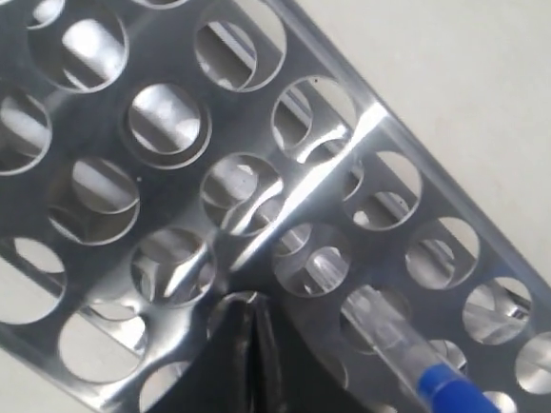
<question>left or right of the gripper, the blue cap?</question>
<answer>Hmm, right.</answer>
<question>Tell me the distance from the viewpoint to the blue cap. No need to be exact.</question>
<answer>Roughly 4 inches.</answer>
